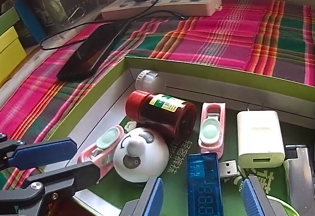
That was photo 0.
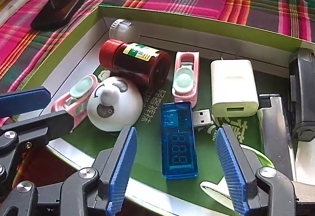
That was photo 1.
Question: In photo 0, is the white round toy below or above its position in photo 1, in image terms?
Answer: below

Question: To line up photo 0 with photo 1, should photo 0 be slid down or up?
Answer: up

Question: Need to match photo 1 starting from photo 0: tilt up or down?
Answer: down

